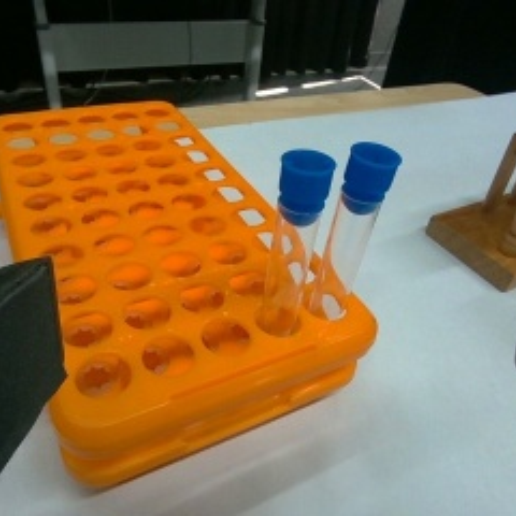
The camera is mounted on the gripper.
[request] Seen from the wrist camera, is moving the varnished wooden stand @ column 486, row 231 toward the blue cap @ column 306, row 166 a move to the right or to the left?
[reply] Left
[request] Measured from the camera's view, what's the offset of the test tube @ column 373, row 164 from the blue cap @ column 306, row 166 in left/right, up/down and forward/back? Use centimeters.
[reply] Right by 2.1cm, up by 0.2cm and forward by 0.5cm
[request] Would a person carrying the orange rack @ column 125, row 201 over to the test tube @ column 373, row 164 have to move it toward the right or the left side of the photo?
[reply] Right
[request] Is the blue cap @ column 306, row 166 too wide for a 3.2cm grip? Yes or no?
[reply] No
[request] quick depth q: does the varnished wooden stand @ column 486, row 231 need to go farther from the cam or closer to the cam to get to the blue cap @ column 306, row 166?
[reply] Closer
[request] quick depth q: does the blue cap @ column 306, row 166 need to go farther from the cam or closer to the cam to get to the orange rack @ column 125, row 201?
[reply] Farther
